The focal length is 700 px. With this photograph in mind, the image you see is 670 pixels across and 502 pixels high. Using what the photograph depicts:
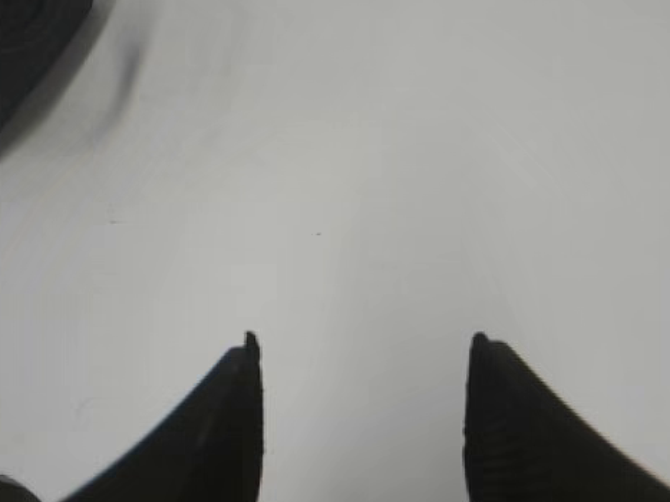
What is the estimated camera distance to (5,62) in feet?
1.31

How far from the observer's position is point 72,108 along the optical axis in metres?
0.46

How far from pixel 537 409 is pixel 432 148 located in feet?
1.21

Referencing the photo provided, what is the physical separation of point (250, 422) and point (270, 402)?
25.1cm

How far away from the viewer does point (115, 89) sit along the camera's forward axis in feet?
1.53

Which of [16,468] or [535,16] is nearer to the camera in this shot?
[16,468]

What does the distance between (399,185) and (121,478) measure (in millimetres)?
361

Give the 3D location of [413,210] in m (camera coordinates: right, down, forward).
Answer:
(0.047, -0.025, 0.420)

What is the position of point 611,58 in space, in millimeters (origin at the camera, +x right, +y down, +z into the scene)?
(200, -140, 501)

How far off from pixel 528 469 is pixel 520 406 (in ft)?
0.03

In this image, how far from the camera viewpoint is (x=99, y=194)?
1.373ft

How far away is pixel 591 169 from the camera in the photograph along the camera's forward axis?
0.44m

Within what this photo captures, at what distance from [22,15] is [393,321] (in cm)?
26.6

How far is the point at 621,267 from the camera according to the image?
402mm

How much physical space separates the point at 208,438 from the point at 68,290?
0.32 m

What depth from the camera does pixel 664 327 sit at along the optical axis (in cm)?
38.1

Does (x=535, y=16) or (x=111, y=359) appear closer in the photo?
(x=111, y=359)

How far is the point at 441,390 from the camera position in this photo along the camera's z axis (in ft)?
1.17

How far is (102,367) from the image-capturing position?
1.182 feet

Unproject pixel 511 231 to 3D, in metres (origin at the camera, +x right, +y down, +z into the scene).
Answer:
(0.105, -0.012, 0.414)
